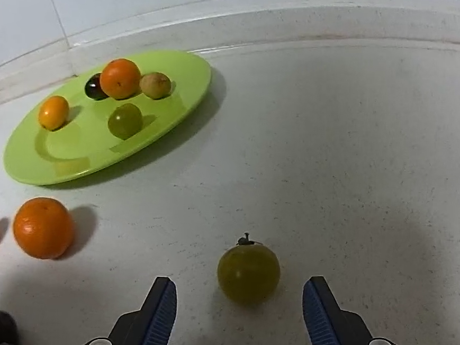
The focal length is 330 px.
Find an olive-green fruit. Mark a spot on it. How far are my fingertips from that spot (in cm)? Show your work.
Where the fingertips would meet: at (242, 286), depth ≈ 12.9 cm
Olive-green fruit: at (249, 274), depth ≈ 13.4 cm
Forward = object depth - fingertip depth = 13.4 - 12.9 = 0.5 cm
Right of the fingertips ≈ 0.3 cm
Down from the fingertips ≈ -0.4 cm
Straight-line distance = √(forward² + right² + down²) = √(0.5² + 0.3² + (-0.4)²) = 0.7 cm
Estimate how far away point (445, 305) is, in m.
0.128
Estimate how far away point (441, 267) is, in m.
0.141
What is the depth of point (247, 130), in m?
0.243
